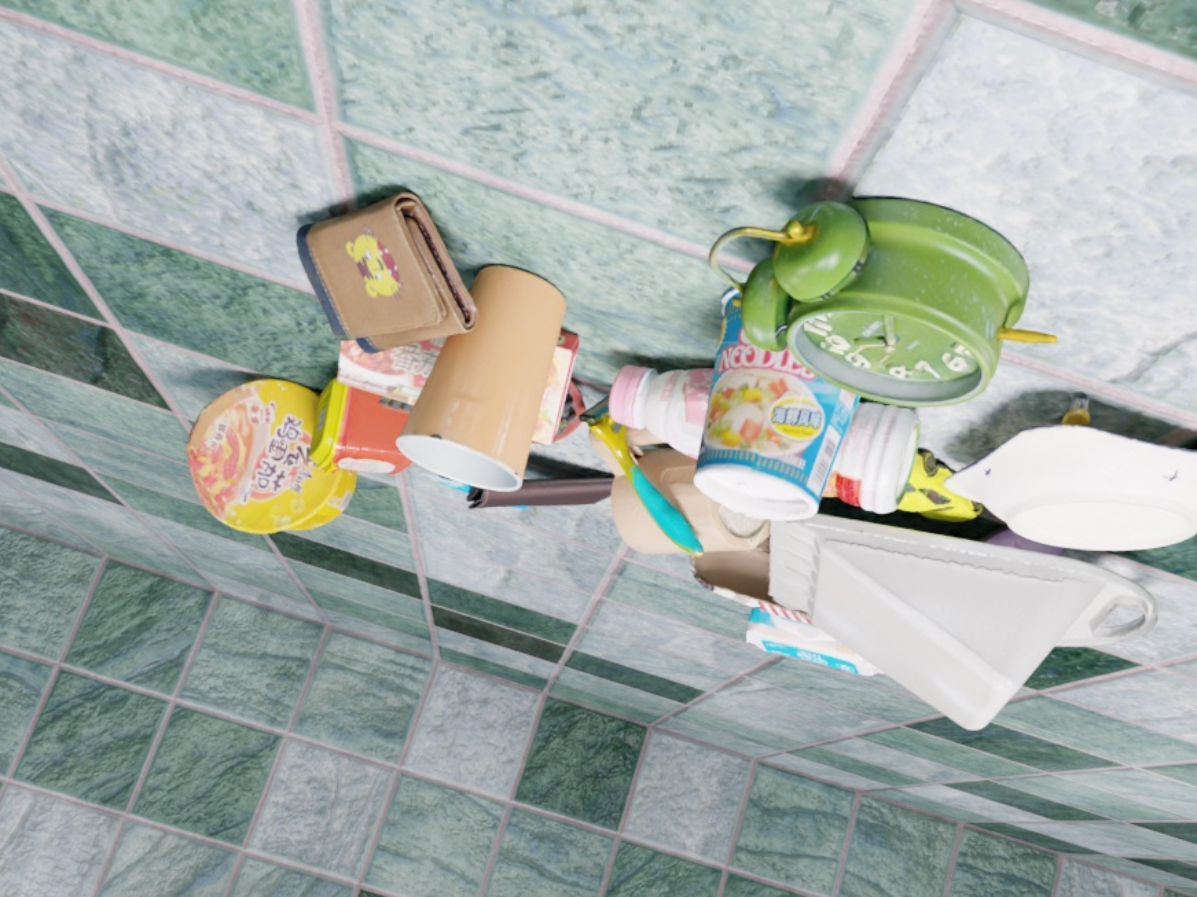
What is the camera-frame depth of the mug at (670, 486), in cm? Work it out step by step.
Edge pixels: (591, 427), (737, 550)
Physical size parallel to the image plane ≈ 14.4 cm
Apparent size = √((737 - 591)² + (550 - 427)²) = 191 px
Focal length ≈ 1260 px
Distance = focal length × physical size / apparent size = 1260 × 14.4 / 191 = 95.0 cm
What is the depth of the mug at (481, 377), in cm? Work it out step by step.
Edge pixels: (525, 270), (451, 478)
Physical size parallel to the image plane ≈ 13.5 cm
Apparent size = √((525 - 451)² + (478 - 270)²) = 221 px
Distance = focal length × physical size / apparent size = 1260 × 13.5 / 221 = 77.0 cm
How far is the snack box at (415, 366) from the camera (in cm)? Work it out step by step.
Edge pixels: (336, 378), (572, 378)
Physical size parallel to the image plane ≈ 15.7 cm
Apparent size = 572 - 336 = 236 px
Distance = focal length × physical size / apparent size = 1260 × 15.7 / 236 = 83.8 cm
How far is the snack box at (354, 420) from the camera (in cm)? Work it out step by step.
Edge pixels: (316, 416), (409, 416)
Physical size parallel to the image plane ≈ 7.7 cm
Apparent size = 409 - 316 = 93 px
Distance = focal length × physical size / apparent size = 1260 × 7.7 / 93 = 104.3 cm
